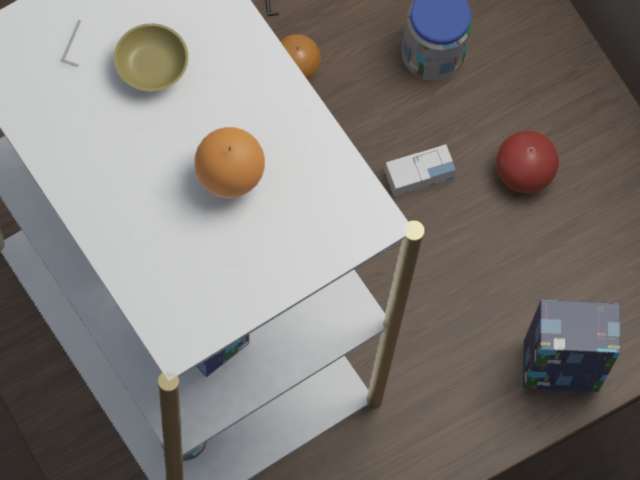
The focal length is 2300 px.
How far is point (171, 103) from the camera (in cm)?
239.6
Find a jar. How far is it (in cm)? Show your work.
Pixel: (436, 37)
Edge pixels: (404, 32), (467, 44)
Apparent size = √((467 - 404)² + (44 - 32)²) = 64 px
Real size ≈ 8.4 cm
Depth = focal length · real size / apparent size = 2300 · 8.4 / 64 = 301.9 cm
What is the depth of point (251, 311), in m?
2.321
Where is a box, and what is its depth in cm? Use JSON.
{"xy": [571, 345], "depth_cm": 280.9}
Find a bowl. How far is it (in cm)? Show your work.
Pixel: (151, 57)
Edge pixels: (114, 57), (188, 57)
Apparent size = 188 - 114 = 74 px
Real size ≈ 7.7 cm
Depth = focal length · real size / apparent size = 2300 · 7.7 / 74 = 239.3 cm
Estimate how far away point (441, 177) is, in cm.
304.0
